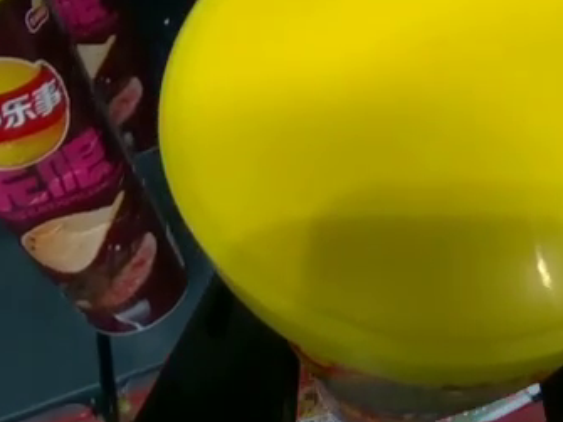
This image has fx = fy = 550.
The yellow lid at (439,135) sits 6.4 cm from the camera.
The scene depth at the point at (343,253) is 6.1 cm.
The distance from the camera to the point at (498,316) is 5.7 cm.
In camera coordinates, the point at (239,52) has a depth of 7.1 cm.
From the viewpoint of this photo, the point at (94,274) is 28.3 cm away.
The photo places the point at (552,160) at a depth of 6.1 cm.
